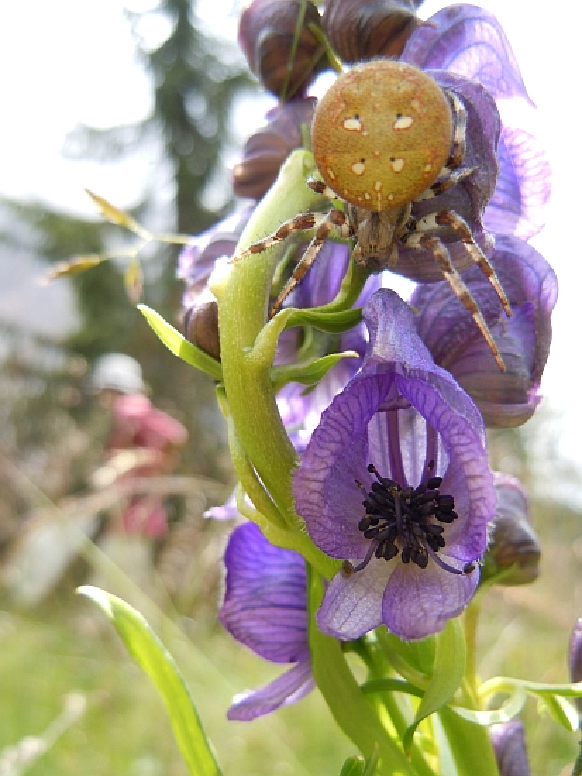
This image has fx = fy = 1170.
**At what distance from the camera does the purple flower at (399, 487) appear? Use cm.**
11.8 centimeters

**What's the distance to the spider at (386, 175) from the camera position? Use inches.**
4.4 inches

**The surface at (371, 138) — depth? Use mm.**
111 millimeters

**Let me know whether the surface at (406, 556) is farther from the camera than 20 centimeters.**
no

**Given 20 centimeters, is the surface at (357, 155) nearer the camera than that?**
yes

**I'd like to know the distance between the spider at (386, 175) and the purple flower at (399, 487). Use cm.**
3.1 centimeters

